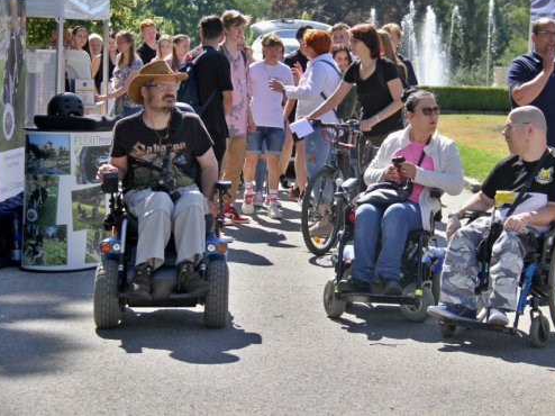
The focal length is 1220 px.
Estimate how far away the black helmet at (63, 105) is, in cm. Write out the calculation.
Endpoints: (47, 105), (83, 105)
Real size ≈ 28.0 cm
Size in the image = 83 − 47 = 36 px
Distance = focal length × real size ÷ size in the image = 1220 × 28.0 ÷ 36 = 948.9 cm
